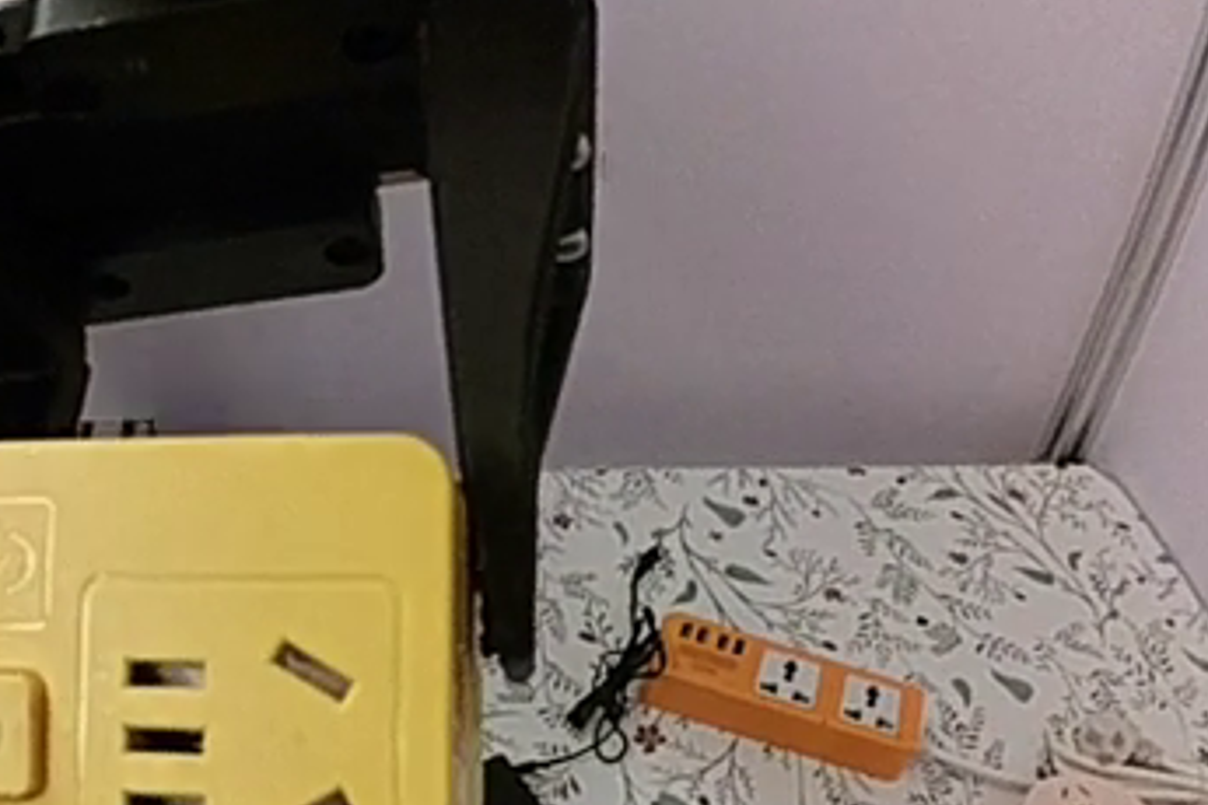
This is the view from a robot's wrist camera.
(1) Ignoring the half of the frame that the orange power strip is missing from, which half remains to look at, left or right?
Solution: right
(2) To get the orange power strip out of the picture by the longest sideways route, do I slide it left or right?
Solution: left
